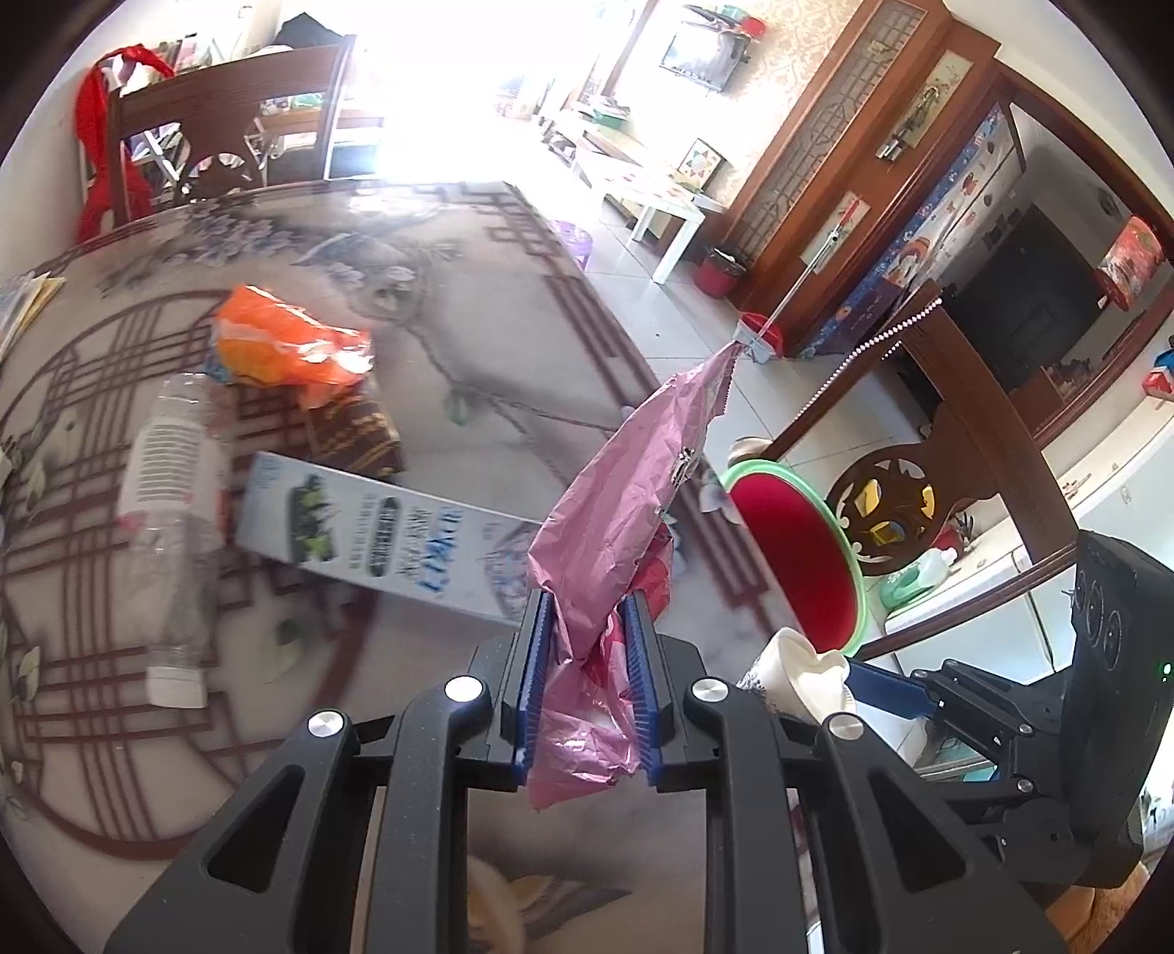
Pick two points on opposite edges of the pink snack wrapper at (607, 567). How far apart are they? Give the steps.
Actual span ≈ 4.3 cm
Edges: (529, 548), (668, 583)
Span in the image = sqrt((668 - 529)^2 + (583 - 548)^2) = 143 px
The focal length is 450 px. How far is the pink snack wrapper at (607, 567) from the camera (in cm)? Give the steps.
Distance = focal length * actual span / span in the image = 450 * 4.3 / 143 = 13.5 cm
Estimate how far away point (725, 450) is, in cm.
158.1
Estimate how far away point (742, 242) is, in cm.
214.8
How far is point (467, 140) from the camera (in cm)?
254.8
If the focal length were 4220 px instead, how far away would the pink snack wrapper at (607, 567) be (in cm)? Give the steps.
Distance = focal length * actual span / span in the image = 4220 * 4.3 / 143 = 126.9 cm
